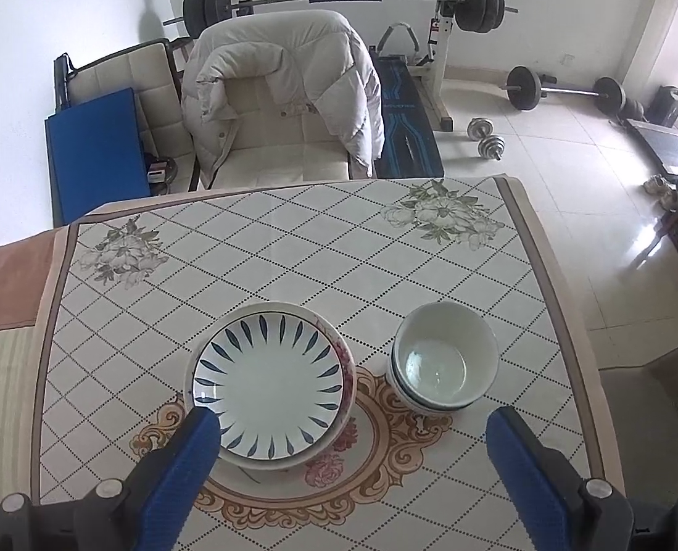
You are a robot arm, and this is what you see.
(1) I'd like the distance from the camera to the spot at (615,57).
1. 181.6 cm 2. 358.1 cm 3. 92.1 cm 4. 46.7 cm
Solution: 1.
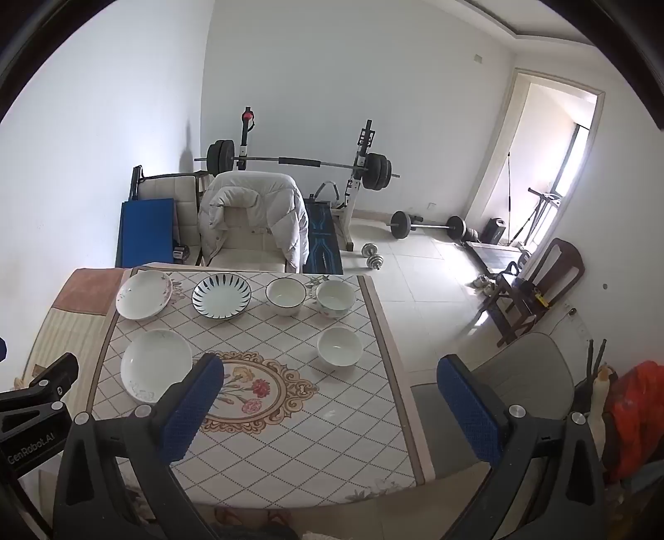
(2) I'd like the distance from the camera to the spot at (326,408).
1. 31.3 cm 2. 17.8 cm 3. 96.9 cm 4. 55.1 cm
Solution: 4.
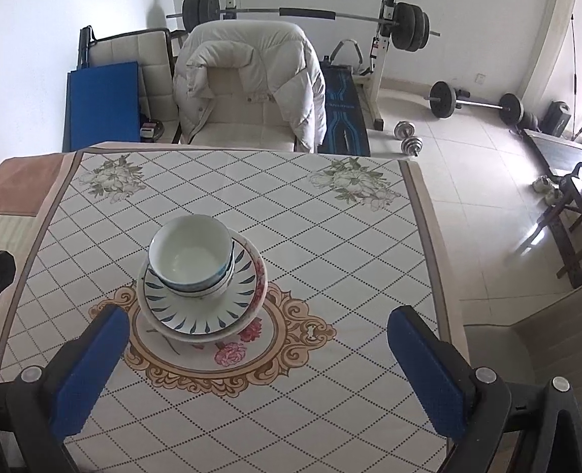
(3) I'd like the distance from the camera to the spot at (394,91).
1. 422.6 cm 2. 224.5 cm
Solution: 2.
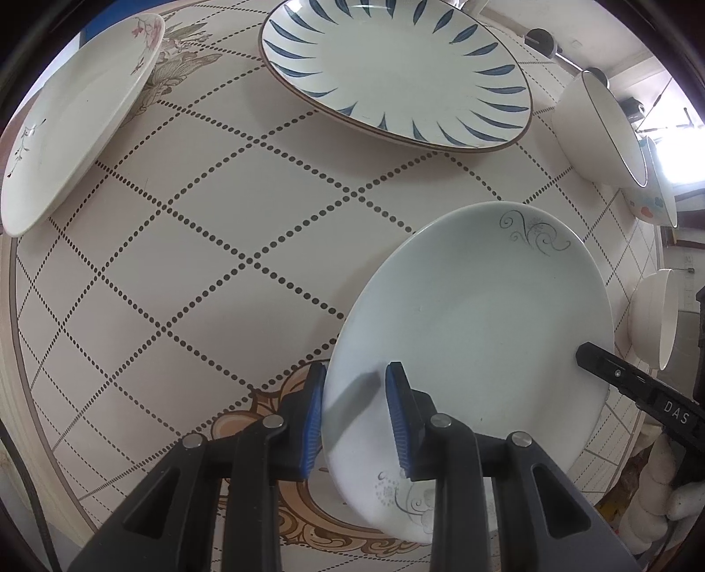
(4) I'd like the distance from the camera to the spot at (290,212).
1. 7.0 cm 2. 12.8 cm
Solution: 2.
